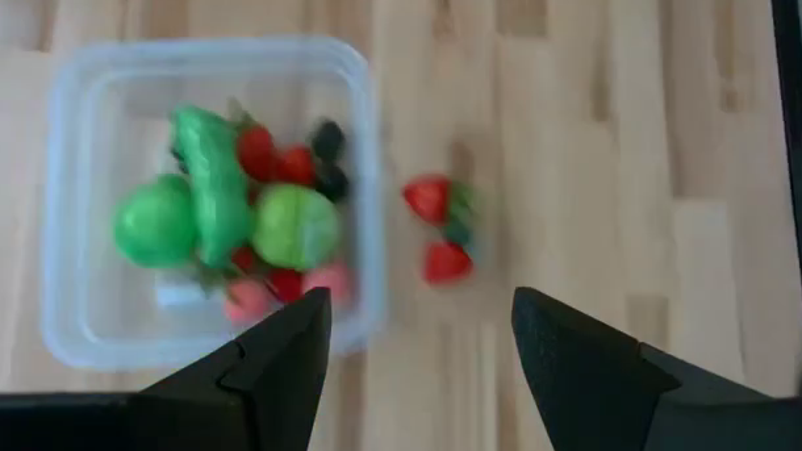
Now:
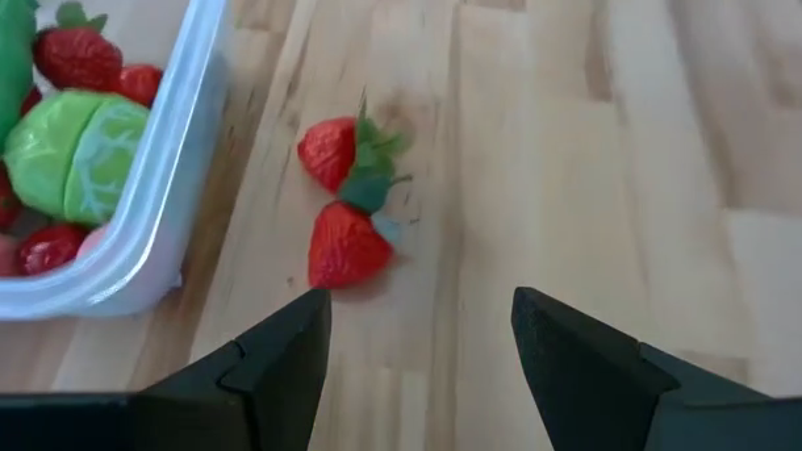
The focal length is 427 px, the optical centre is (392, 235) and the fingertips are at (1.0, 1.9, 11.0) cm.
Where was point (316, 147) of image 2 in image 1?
[422, 201]
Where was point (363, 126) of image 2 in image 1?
[452, 187]
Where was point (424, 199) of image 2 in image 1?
[481, 210]
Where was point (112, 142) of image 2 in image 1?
[319, 229]
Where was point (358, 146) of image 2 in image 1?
[451, 203]
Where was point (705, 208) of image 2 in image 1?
[662, 200]
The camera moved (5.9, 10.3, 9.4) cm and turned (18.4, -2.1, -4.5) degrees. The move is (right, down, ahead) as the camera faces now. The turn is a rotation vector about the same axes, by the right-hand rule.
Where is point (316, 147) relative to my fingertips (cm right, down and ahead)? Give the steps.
In image 1: (422, 201)
Lens distortion: small
Without the rotation = (422, 201) rotated by (-18.4, 2.1, 4.5) degrees = (436, 343)
Shift in y = 343 - 147 = 196 px
Pixels from centre = 343 - 235 = 108 px
Depth = (focal length × move down - pixels from centre × move ahead) / shift = (427 × 10.3 - 108 × 9.4) / 196 = (4398.1 - 1015.2) / 196 = 3382.9 / 196 = 17.3 cm
Right of the camera = (x - centre x) × depth / focal length = (316 - 392) × 17.3 / 427 = -3.1 cm
Down from the camera = (y - centre y) × depth / focal length = (147 - 235) × 17.3 / 427 = -3.6 cm
Offset = (right, down, depth) - fingertips = (-3.1, -3.6, 17.3) - (1.0, 1.9, 11.0) = (-4.1, -5.5, 6.3) cm
Between the fingers? no
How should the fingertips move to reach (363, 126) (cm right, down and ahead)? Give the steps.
In image 1: (452, 187)
Lens distortion: small
Without the rotation = (452, 187) rotated by (-18.4, 2.1, 4.5) degrees = (468, 331)
Shift in y = 331 - 126 = 205 px
Pixels from centre = 331 - 235 = 96 px
Depth = (focal length × move down - pixels from centre × move ahead) / shift = (427 × 10.3 - 96 × 9.4) / 205 = (4398.1 - 902.4) / 205 = 3495.7 / 205 = 17.1 cm
Right of the camera = (x - centre x) × depth / focal length = (363 - 392) × 17.1 / 427 = -1.2 cm
Down from the camera = (y - centre y) × depth / focal length = (126 - 235) × 17.1 / 427 = -4.4 cm
Offset = (right, down, depth) - fingertips = (-1.2, -4.4, 17.1) - (1.0, 1.9, 11.0) = (-2.2, -6.3, 6.1) cm
Between the fingers? no
